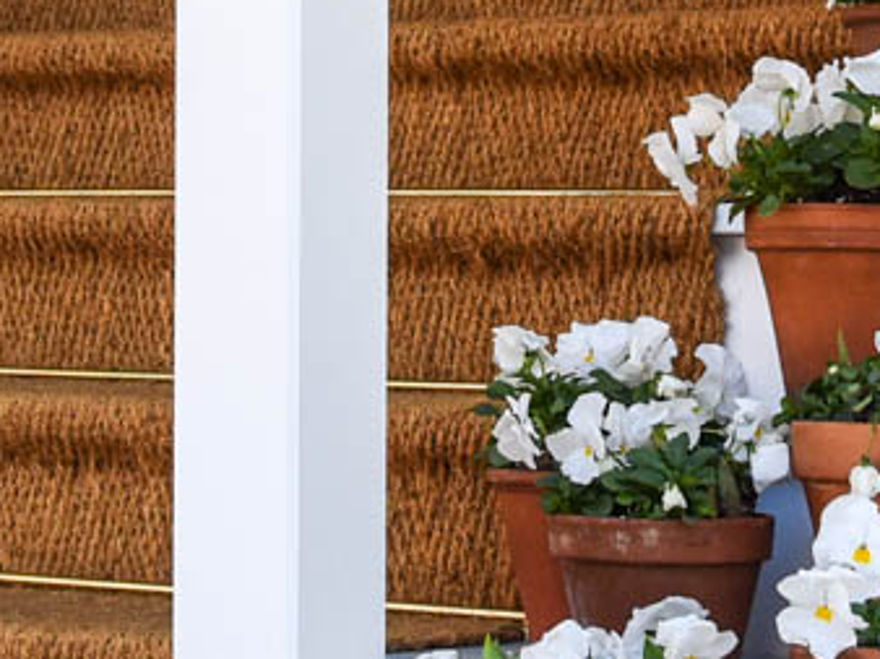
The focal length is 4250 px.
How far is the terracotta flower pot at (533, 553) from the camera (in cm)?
311.3
